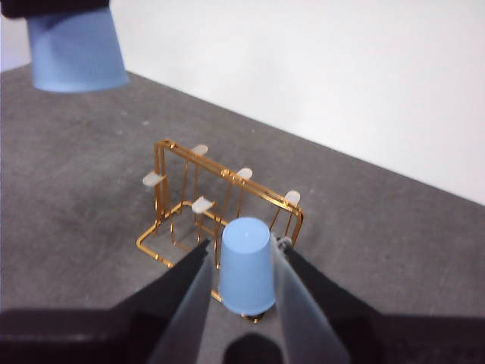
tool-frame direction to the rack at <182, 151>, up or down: down
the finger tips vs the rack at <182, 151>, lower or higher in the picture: lower
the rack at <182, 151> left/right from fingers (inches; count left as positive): +3.7
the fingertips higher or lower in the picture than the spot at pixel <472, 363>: higher
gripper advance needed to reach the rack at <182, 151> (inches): 13.9
